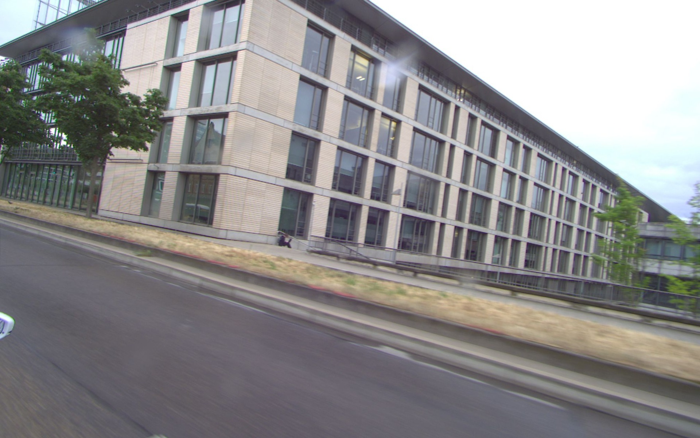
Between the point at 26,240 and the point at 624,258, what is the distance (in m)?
22.9

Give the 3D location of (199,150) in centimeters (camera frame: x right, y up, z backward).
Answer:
(-1013, 501, -2405)

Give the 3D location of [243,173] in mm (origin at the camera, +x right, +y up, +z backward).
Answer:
(-6581, 3200, -21887)

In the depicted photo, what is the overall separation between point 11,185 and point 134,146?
3405 cm

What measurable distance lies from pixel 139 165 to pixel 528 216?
41467 mm

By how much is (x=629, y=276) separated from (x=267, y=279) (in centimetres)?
1721

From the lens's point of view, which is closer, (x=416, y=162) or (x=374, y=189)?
(x=374, y=189)

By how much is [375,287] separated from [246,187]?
15.1 m

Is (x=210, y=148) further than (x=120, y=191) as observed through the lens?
No

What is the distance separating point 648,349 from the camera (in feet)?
19.9

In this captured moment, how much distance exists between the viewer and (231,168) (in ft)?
70.4

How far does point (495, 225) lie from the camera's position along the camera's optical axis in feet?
130

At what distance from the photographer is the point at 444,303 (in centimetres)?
799

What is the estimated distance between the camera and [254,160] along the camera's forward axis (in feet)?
73.2

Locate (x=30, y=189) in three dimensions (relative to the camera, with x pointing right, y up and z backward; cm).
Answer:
(-3354, 391, -3754)

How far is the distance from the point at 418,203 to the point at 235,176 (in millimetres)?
16838

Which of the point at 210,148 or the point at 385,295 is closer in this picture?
the point at 385,295

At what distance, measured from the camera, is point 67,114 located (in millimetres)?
17962

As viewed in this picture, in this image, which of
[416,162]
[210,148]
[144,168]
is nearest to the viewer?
[210,148]

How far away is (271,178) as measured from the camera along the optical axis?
23027mm

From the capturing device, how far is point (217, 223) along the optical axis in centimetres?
2138

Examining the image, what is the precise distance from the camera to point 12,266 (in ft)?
22.0

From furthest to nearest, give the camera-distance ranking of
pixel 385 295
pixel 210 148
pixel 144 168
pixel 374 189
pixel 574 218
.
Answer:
pixel 574 218, pixel 374 189, pixel 144 168, pixel 210 148, pixel 385 295
